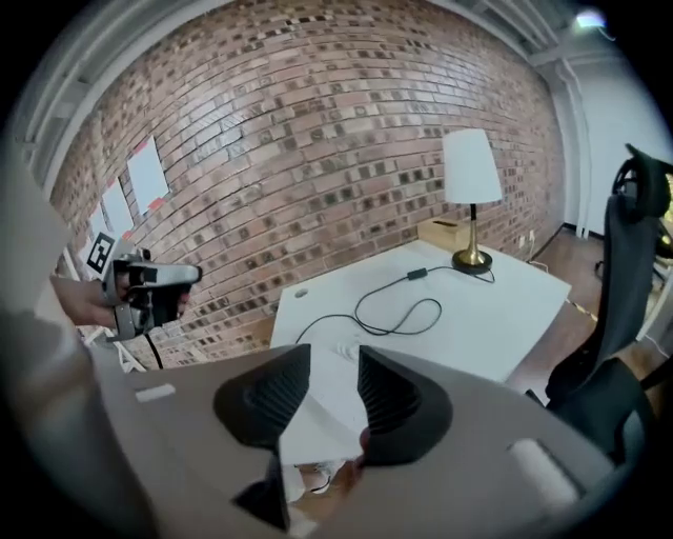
**distance the spot at 333,395 and the spot at 190,239
a. 106.3 centimeters
b. 74.8 centimeters
c. 151.0 centimeters
d. 214.6 centimeters**
b. 74.8 centimeters

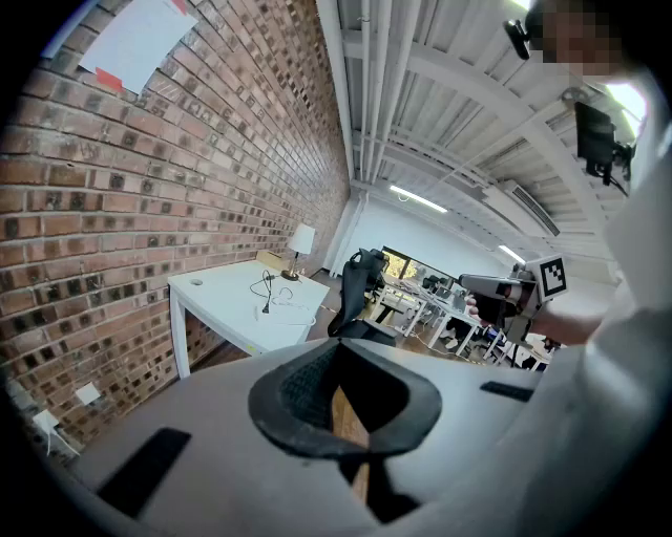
**distance the spot at 207,228 and the spot at 395,121
a. 457.7 centimeters
b. 247.6 centimeters**
b. 247.6 centimeters

